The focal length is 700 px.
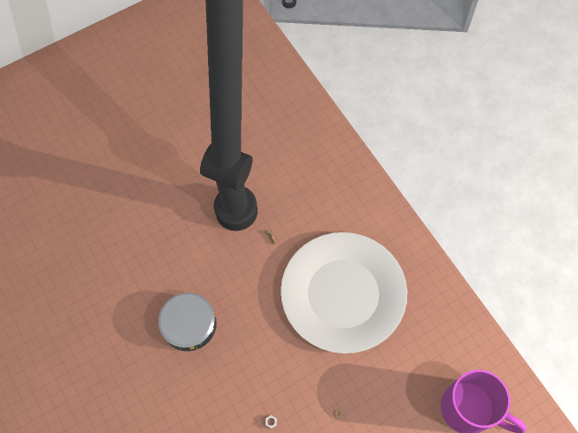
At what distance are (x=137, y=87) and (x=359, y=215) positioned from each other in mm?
462

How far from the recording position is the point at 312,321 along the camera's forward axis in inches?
42.01

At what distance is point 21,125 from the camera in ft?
4.017

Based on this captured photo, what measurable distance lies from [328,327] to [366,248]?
14.0 cm

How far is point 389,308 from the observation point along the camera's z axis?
1.069 metres

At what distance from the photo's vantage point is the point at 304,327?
3.471ft

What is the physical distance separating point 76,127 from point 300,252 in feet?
1.506

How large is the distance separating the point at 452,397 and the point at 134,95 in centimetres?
74.0

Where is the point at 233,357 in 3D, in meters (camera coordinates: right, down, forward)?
(-0.085, 0.214, 1.056)

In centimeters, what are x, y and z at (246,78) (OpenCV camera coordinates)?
(-7.6, -24.8, 125.3)

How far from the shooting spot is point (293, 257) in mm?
1099

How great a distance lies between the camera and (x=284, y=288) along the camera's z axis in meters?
1.080

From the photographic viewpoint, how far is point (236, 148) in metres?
0.943

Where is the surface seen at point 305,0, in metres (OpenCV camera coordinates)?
(0.057, -0.736, 2.390)

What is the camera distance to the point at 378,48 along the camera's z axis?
2.327m

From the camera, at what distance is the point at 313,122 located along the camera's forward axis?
1.215 metres
